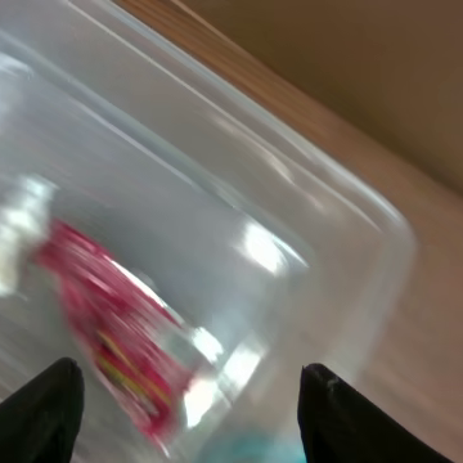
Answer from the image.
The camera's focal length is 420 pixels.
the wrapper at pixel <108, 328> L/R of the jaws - Left
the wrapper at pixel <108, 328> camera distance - 262 mm
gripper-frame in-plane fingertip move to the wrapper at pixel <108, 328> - 52 mm left, 97 mm down
